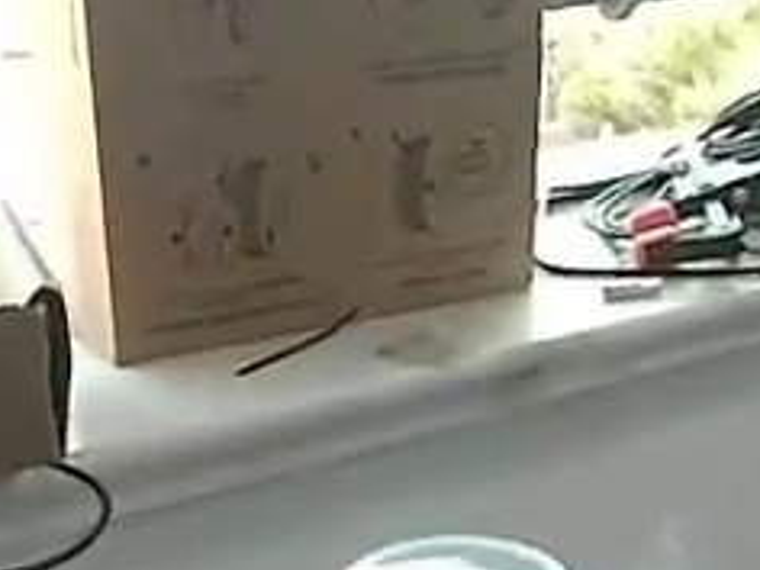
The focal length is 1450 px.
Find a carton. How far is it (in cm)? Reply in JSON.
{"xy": [281, 75], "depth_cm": 51.4}
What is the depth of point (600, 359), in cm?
57.2
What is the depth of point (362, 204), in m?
0.548
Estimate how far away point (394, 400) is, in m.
0.520
